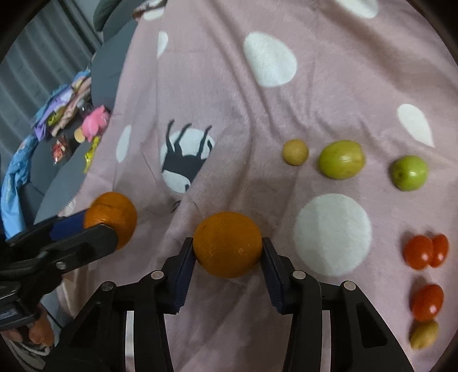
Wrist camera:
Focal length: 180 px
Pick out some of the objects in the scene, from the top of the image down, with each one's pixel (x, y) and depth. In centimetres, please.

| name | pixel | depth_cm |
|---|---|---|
| pink plush toy | [94, 124] | 42.9 |
| yellow-green fruit | [295, 152] | 15.5 |
| green fruit | [342, 159] | 12.3 |

